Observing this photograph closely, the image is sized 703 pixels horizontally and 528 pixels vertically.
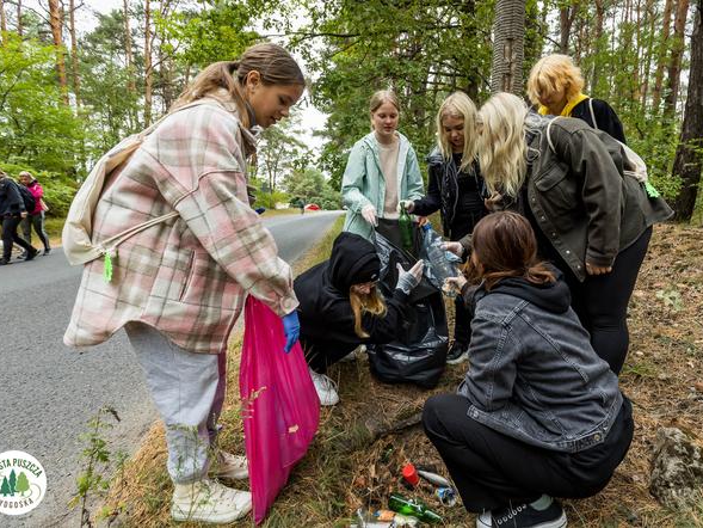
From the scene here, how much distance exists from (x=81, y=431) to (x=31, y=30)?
19216mm

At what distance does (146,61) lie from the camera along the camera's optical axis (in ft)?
53.1

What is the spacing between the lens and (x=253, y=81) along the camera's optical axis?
1.51 meters

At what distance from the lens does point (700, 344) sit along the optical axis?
8.94 ft

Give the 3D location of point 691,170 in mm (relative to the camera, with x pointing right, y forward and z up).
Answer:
(5621, 6495, 1547)

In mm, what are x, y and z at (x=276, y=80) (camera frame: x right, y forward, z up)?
(-275, 1500, 674)

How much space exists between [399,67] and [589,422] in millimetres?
4997

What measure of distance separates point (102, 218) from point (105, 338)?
40cm

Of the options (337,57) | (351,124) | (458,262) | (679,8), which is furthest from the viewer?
(679,8)

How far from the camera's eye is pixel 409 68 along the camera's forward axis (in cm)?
526

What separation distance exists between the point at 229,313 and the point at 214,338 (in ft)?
0.34

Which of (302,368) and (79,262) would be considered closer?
(79,262)

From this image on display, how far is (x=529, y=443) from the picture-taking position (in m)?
1.43

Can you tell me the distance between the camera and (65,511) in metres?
1.74

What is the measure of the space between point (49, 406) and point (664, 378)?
12.2 feet

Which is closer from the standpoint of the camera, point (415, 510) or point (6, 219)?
point (415, 510)

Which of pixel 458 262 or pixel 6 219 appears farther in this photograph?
pixel 6 219

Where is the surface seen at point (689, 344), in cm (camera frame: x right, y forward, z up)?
(235, 274, -56)

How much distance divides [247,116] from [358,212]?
1.38 metres

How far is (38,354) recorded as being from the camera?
3273mm

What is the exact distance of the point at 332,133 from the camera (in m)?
6.74

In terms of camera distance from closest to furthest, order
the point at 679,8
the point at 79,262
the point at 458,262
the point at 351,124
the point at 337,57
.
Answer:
the point at 79,262 < the point at 458,262 < the point at 351,124 < the point at 337,57 < the point at 679,8

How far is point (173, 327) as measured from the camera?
4.58 ft
